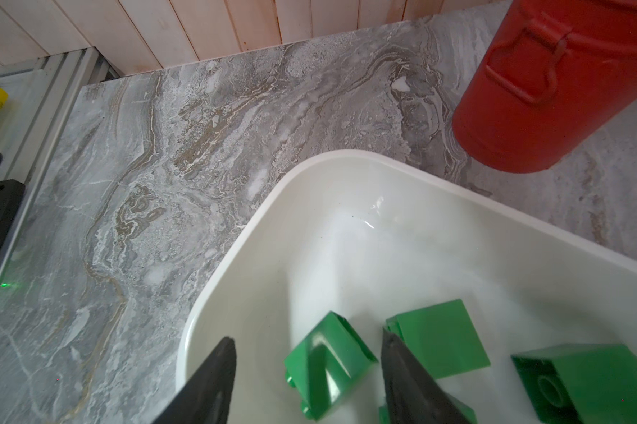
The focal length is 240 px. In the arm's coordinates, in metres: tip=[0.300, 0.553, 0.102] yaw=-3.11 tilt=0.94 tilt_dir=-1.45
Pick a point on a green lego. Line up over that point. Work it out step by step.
Green lego: pixel (330, 361)
Going straight down, the gripper lands at: (312, 347)
Error right in the picture: about 0.009 m
Error up in the picture: about -0.006 m
Picture right, in the arm's axes = (cos(yaw), sin(yaw)) = (cos(-3.11), sin(-3.11)) = (-1.000, -0.032)
Picture up, in the arm's axes = (-sin(yaw), cos(yaw)) = (0.032, -1.000)
Move = error right * picture right + error up * picture up = 0.009 * (-1.000, -0.032) + (-0.006) * (0.032, -1.000) = (-0.009, 0.006) m
New position = tip + move = (0.300, 0.553) + (-0.009, 0.006) = (0.291, 0.559) m
Distance to move = sqrt((-0.009)^2 + 0.006^2) = 0.011 m
Lined up before moving (within 0.02 m)? 0.011 < 0.02, so yes
